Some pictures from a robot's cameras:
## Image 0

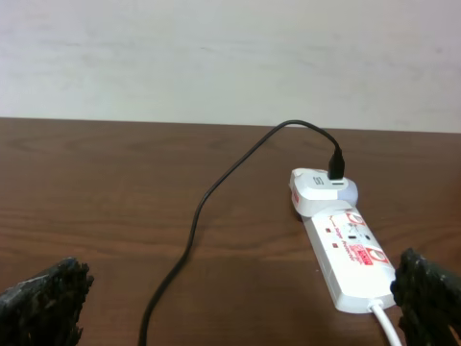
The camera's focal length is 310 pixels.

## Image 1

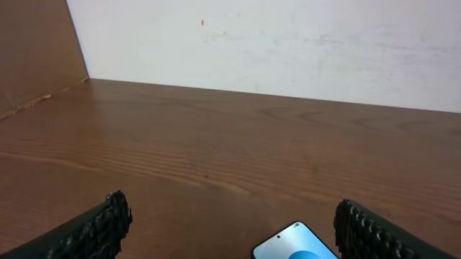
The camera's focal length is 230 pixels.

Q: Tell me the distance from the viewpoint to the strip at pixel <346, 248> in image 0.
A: approximately 303 mm
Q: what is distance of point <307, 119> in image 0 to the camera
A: approximately 624 mm
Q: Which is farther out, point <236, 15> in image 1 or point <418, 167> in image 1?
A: point <236, 15> in image 1
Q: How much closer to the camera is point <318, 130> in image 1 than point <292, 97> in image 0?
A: 132 mm
